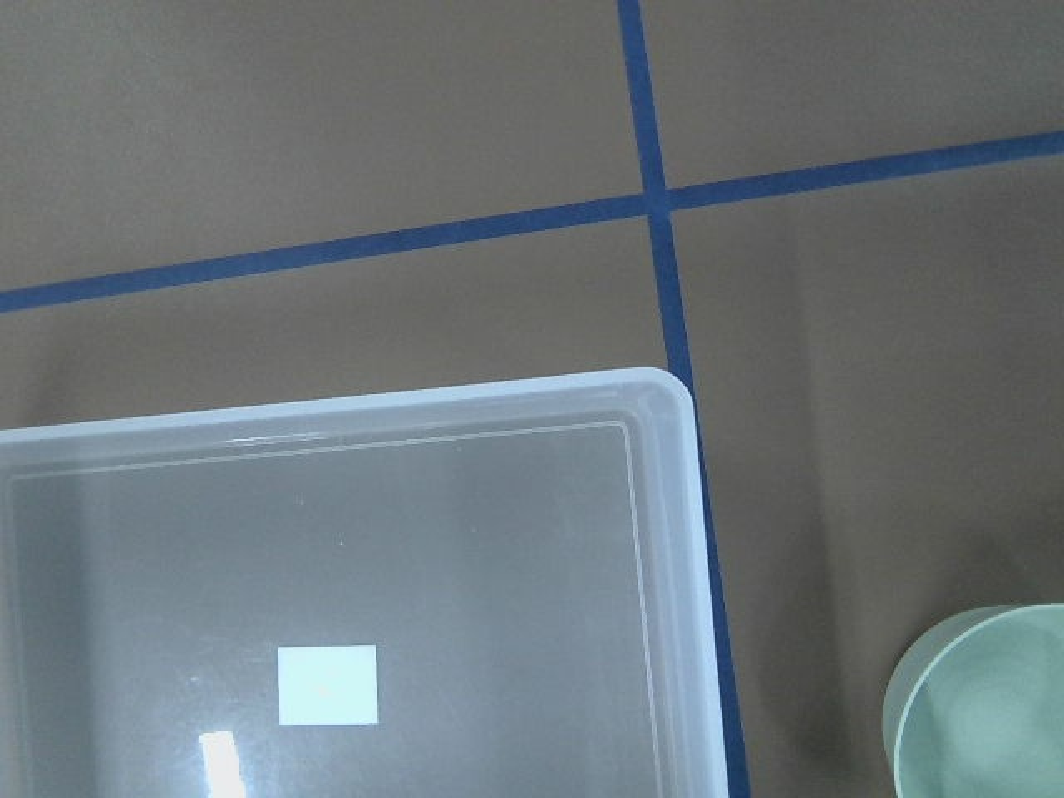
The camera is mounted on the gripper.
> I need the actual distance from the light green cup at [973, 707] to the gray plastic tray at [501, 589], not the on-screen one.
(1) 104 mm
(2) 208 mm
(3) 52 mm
(2)
